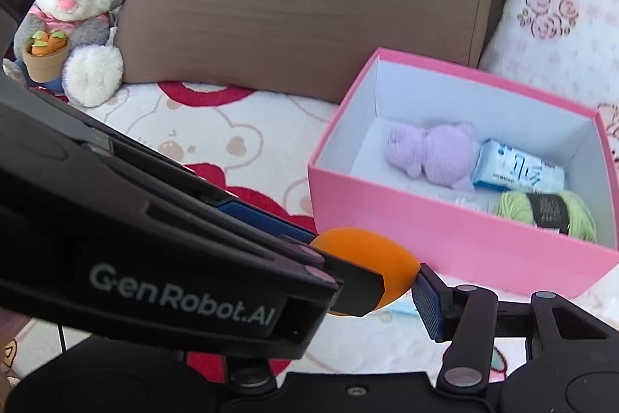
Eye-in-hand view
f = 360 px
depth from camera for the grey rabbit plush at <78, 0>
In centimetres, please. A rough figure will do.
~39 cm

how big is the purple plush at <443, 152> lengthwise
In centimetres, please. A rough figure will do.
~10 cm

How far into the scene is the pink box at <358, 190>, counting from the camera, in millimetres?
~288 mm

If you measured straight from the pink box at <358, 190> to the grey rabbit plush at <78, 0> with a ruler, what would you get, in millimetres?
~557 mm

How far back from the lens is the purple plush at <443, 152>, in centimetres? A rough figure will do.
~40 cm

